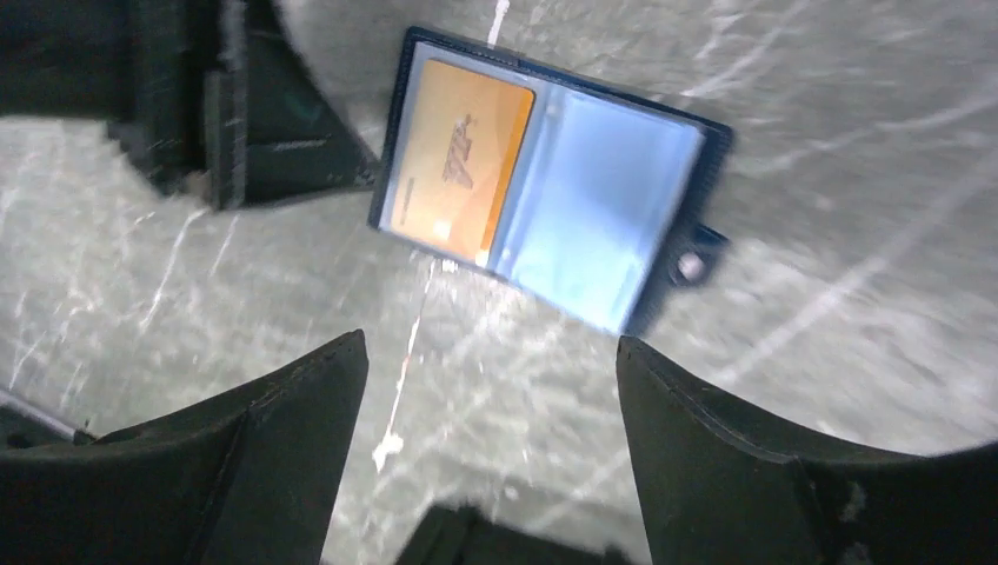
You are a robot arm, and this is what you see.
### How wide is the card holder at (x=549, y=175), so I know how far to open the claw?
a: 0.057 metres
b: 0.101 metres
b

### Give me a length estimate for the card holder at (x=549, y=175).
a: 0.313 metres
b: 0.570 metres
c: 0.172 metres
c

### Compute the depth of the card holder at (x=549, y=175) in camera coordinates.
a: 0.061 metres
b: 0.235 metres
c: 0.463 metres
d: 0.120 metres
b

